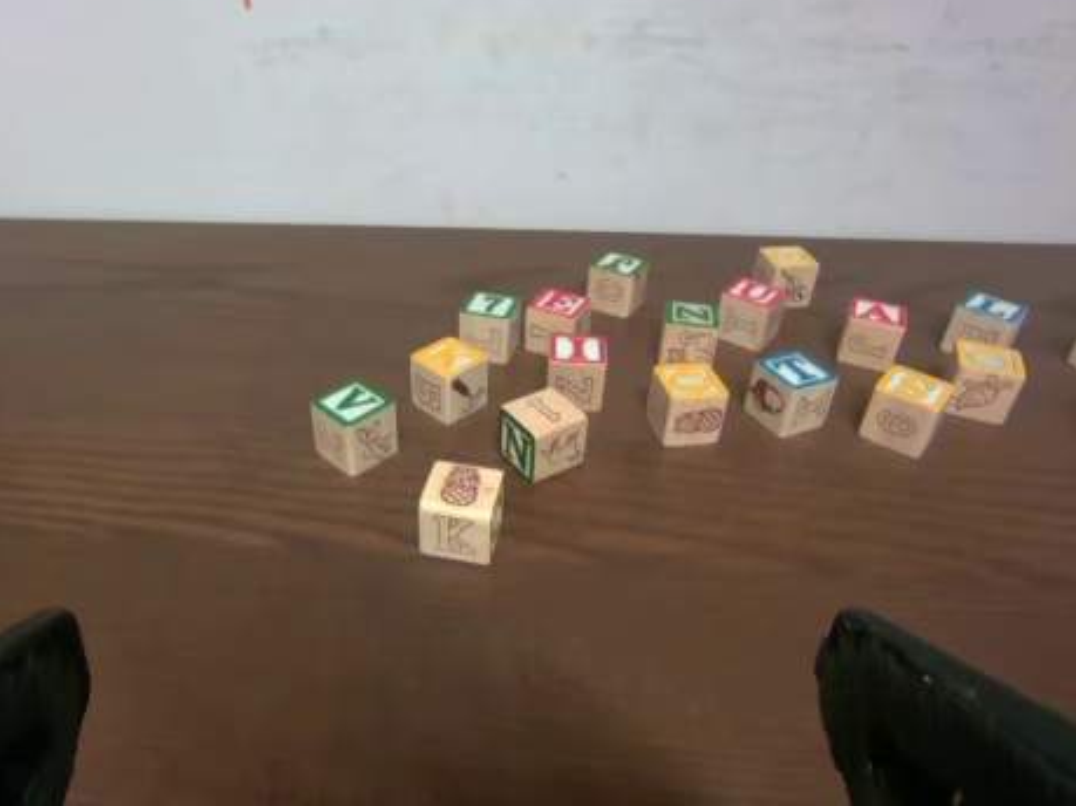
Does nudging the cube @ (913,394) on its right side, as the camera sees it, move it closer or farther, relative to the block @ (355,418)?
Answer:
Closer.
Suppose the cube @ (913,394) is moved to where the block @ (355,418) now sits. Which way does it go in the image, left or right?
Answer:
Left.
